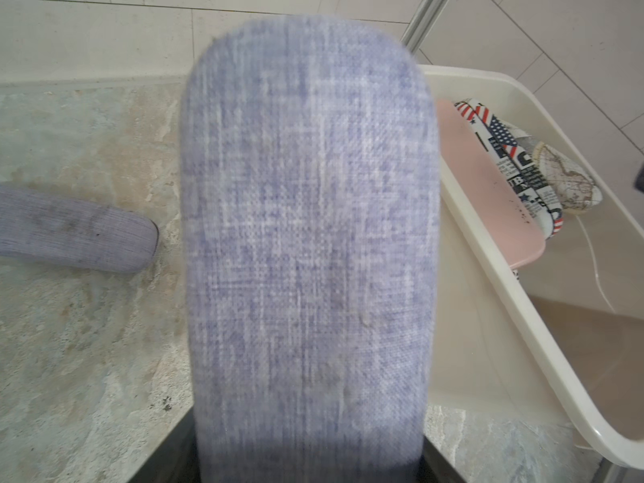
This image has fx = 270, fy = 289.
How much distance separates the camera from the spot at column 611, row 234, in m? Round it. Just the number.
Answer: 0.33
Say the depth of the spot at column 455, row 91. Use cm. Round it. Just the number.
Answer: 31
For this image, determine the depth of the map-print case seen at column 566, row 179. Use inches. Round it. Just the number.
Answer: 12
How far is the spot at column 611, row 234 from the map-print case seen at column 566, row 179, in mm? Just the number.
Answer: 89
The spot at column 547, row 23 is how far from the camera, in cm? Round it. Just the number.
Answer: 47
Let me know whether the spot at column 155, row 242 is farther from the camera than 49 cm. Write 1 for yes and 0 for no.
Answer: 0
